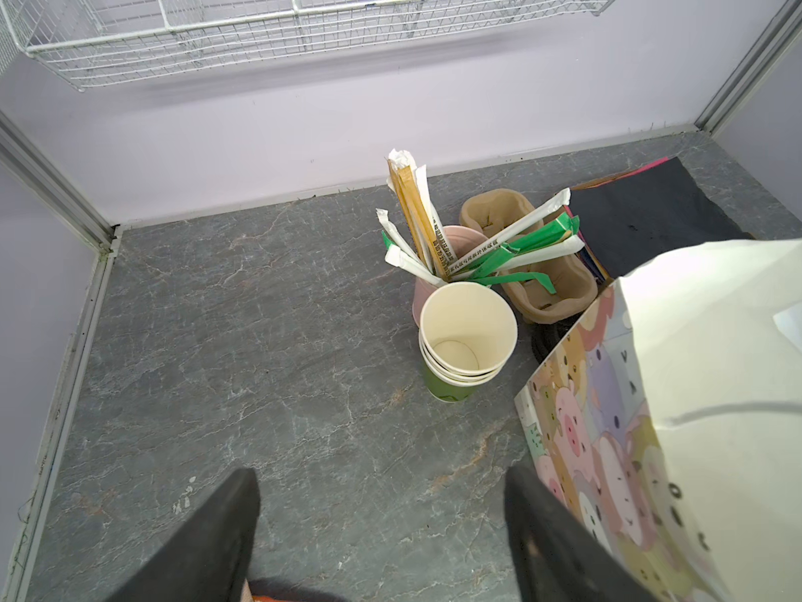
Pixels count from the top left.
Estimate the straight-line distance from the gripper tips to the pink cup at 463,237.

35.9 cm

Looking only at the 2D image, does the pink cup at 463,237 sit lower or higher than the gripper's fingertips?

higher

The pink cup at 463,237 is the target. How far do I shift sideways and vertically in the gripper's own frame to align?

11.2 cm right, 3.8 cm down

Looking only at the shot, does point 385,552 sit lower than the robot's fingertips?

yes

